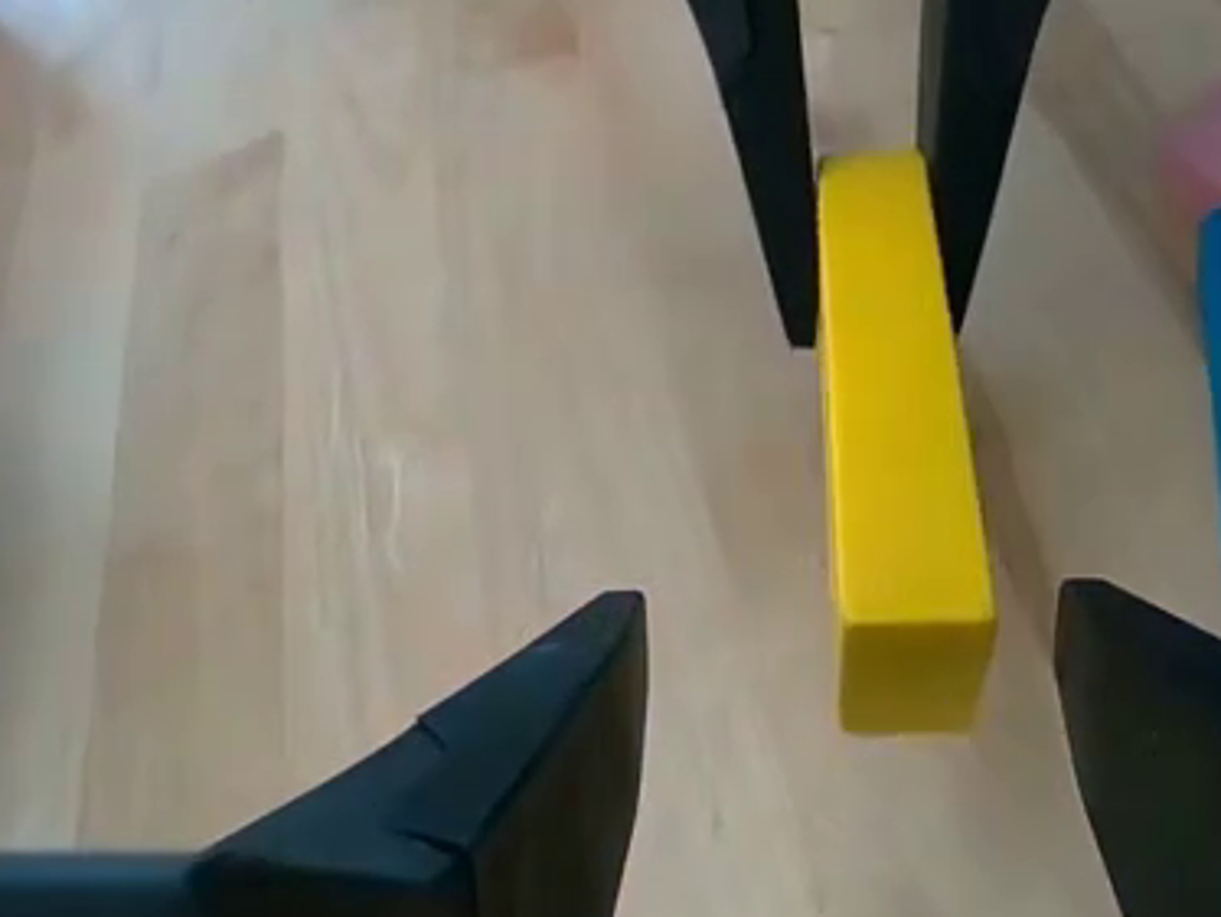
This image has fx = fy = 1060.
Operator: How wide does the hand have to open to take the long yellow bar?
Robot: About 1.4 cm.
